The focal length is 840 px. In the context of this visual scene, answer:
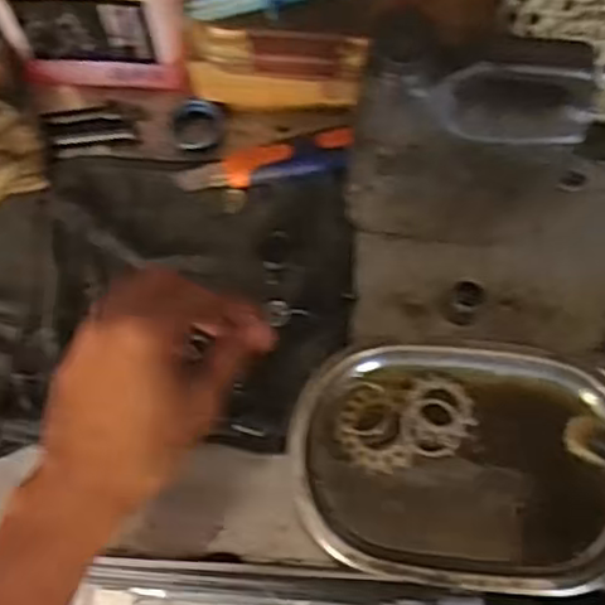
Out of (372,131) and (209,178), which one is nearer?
(372,131)

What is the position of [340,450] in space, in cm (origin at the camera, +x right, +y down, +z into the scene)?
(2.5, 9.6, 54.7)

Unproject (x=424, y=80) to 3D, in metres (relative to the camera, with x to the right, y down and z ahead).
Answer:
(0.064, -0.117, 0.445)

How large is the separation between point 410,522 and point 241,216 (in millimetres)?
244

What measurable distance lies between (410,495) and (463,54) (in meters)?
0.279

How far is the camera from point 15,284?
60.4 cm

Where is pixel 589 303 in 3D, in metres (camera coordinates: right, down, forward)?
(0.202, 0.001, 0.599)

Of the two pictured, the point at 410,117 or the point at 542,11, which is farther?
the point at 542,11

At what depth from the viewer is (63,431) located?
1.328 feet

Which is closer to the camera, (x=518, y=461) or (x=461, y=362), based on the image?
(x=461, y=362)

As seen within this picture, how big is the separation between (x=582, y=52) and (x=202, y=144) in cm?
29.1

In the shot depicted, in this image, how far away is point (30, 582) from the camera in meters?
0.364

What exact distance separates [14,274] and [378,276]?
0.263 metres

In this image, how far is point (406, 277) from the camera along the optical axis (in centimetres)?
59.7

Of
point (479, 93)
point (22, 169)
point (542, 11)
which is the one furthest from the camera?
point (22, 169)

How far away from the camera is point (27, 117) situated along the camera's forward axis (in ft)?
2.006

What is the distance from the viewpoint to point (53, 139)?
2.075 feet

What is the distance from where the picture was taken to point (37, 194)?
0.619 m

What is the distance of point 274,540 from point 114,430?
184 millimetres

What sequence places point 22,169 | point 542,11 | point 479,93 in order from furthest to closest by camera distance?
1. point 22,169
2. point 542,11
3. point 479,93

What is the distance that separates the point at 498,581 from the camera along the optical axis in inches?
19.86

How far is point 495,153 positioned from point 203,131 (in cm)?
24.0

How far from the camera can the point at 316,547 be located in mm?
524
